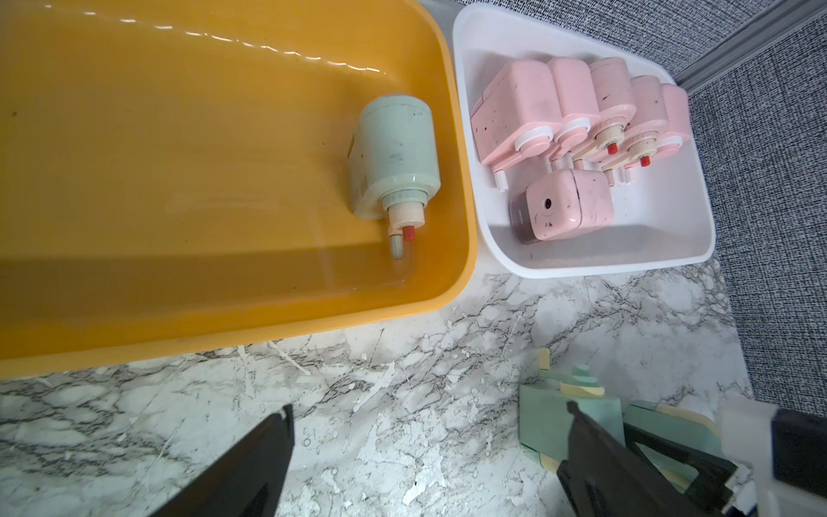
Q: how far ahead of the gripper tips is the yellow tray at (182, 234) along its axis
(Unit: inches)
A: 5.2
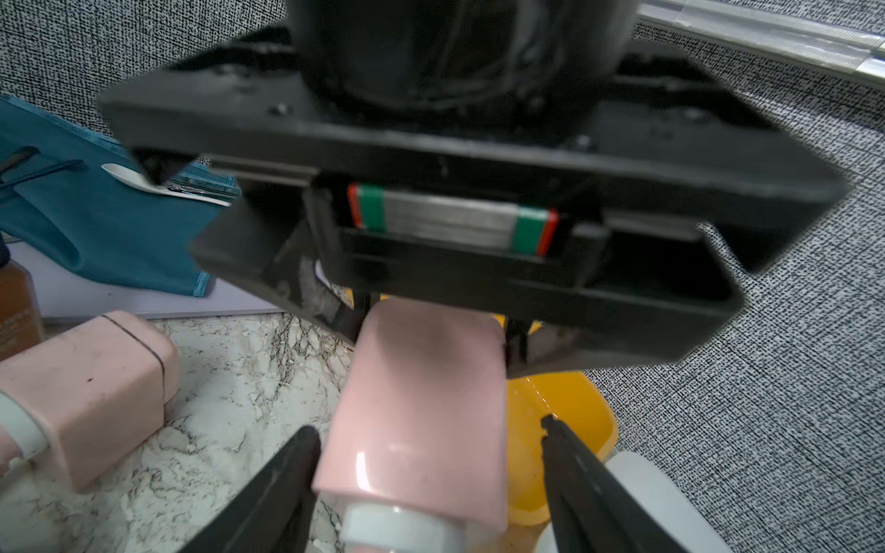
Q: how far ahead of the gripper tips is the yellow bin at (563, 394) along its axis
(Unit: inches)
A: 9.4
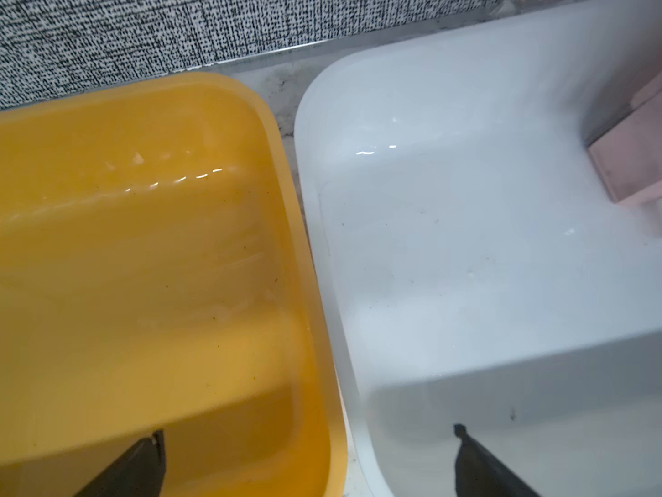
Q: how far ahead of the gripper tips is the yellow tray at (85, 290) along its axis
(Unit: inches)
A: 5.1
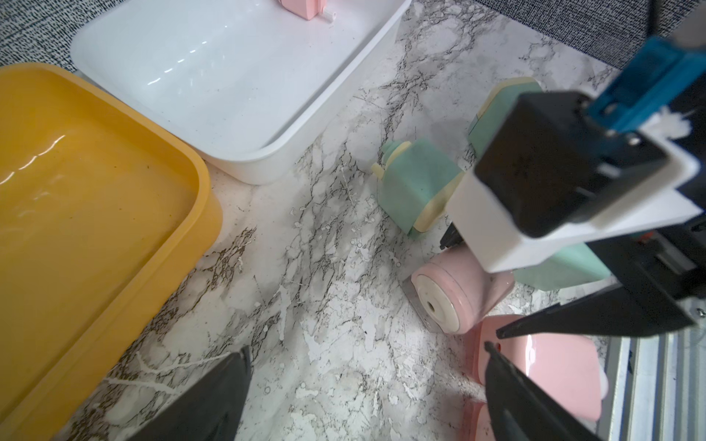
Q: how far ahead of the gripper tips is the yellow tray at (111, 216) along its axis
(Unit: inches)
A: 6.3
